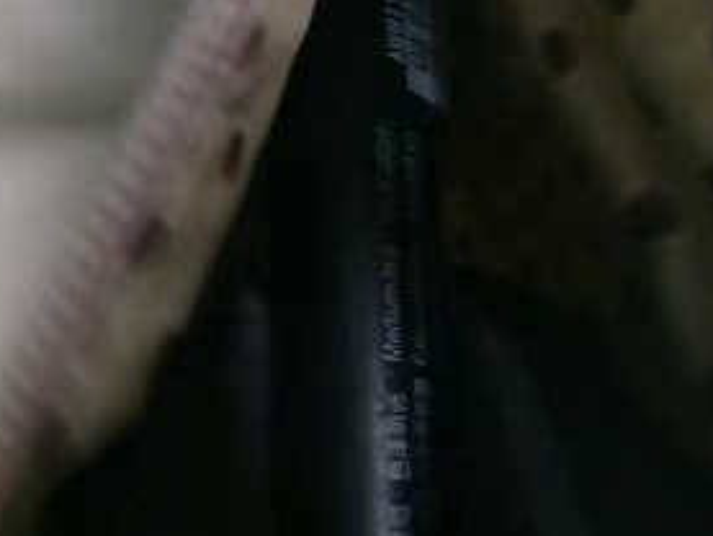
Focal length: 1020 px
Query: From the spot at (x=305, y=462), how far is the spot at (x=564, y=506) in inches?
Result: 0.7 inches
Query: If I'm looking through this camera, how far away is the spot at (x=395, y=400) in inches?
Result: 2.9 inches
Query: Along the viewing direction, how far away is the spot at (x=564, y=506) in inches?
Result: 2.5 inches
Query: Depth of the spot at (x=346, y=400) from the viewer in inches?
Result: 2.9 inches
Query: Measure the spot at (x=220, y=398) to the spot at (x=657, y=186), straight line. In inches, please.
Result: 1.4 inches
Query: Need depth of the spot at (x=351, y=215) from the camera. In inches, please.
Result: 3.1 inches
Query: Can you measure the spot at (x=346, y=400) to the spot at (x=351, y=215) in inches?
Result: 0.6 inches
